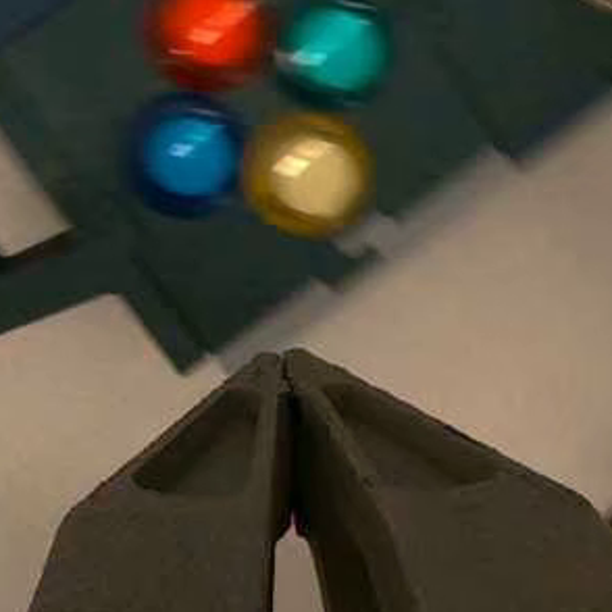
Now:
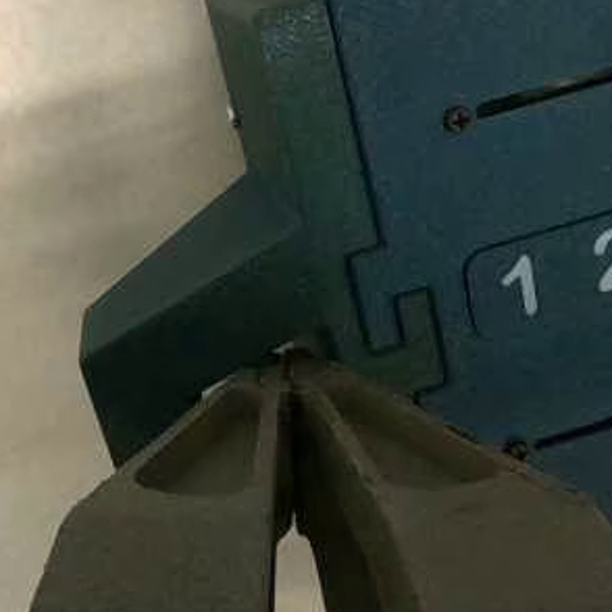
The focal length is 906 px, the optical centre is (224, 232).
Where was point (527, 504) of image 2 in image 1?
on the gripper
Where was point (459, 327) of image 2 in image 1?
out of view
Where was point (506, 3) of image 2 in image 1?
out of view
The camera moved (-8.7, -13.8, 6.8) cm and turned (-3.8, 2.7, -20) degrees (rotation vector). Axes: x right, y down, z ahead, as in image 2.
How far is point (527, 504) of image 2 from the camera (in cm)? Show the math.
Same point in image 1: it moves with the camera, so can't triangulate
Estimated depth ≈ 8.3 cm
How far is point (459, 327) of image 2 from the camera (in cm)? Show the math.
Same point in image 1: out of view, so can't triangulate
Estimated depth ≈ 13.9 cm
